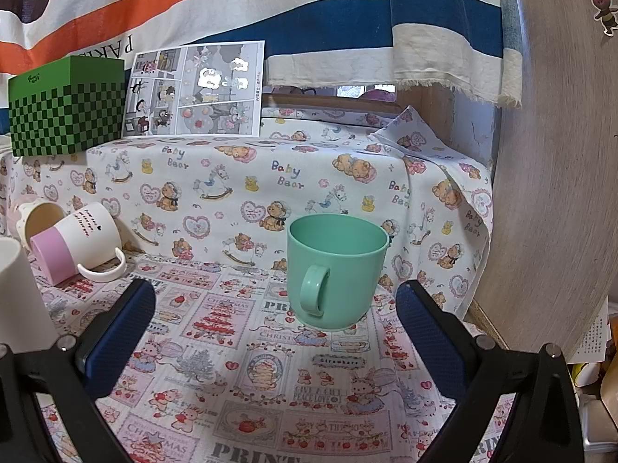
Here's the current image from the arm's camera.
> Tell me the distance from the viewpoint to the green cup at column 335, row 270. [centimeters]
Around 20.9 cm.
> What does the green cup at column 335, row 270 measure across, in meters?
Somewhere near 0.081 m.
